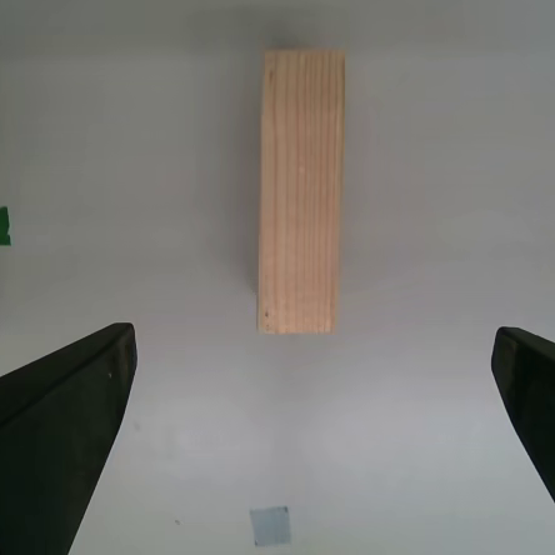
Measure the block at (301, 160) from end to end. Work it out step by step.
Actual span: about 12.3 cm
Opposite edges: (298, 332), (304, 50)
Span in pixels = sqrt((304 - 298)^2 + (332 - 50)^2) = 282 px
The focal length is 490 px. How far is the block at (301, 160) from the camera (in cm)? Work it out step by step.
Depth = focal length * actual span / span in pixels = 490 * 12.3 / 282 = 21.4 cm
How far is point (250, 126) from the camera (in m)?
0.268
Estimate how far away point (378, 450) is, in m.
0.300
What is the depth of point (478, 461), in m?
0.302
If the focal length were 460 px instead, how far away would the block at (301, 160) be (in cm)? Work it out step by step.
Depth = focal length * actual span / span in pixels = 460 * 12.3 / 282 = 20.1 cm
